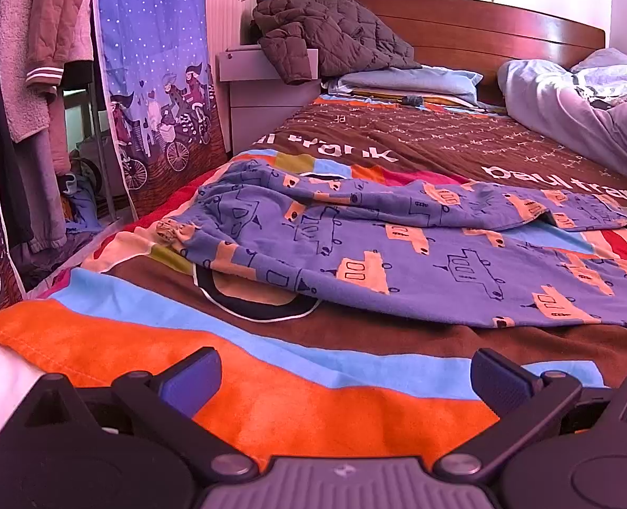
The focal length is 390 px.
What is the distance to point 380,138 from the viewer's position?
0.815m

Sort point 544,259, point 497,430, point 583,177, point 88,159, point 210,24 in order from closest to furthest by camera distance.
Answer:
point 497,430 < point 544,259 < point 583,177 < point 88,159 < point 210,24

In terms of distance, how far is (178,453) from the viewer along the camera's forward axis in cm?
6.5

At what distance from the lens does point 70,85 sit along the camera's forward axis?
0.702m

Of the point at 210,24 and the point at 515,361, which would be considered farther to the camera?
the point at 210,24

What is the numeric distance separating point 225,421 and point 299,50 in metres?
1.511

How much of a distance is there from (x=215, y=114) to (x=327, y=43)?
1.755ft

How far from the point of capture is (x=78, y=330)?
18.3 cm

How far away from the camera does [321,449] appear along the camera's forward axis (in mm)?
143

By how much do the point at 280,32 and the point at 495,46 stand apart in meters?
1.101

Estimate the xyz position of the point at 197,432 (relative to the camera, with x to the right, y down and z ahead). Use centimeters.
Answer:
(-2.4, 3.6, 7.2)

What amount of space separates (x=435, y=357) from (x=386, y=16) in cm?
197.6

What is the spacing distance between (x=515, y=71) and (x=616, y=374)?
1.620 metres

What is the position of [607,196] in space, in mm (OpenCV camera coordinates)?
(529, -108, 555)

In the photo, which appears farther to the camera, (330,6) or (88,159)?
(330,6)

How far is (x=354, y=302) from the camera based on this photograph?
267 millimetres

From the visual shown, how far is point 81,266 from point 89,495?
1.044 feet

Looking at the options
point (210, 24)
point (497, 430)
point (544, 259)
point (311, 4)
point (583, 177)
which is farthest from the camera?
point (311, 4)

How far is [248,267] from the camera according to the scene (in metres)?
0.285

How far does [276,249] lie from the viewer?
1.135 ft

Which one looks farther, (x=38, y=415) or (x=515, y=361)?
(x=515, y=361)

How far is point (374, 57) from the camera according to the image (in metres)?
1.504

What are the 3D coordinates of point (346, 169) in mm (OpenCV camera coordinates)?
(53, -140, 631)
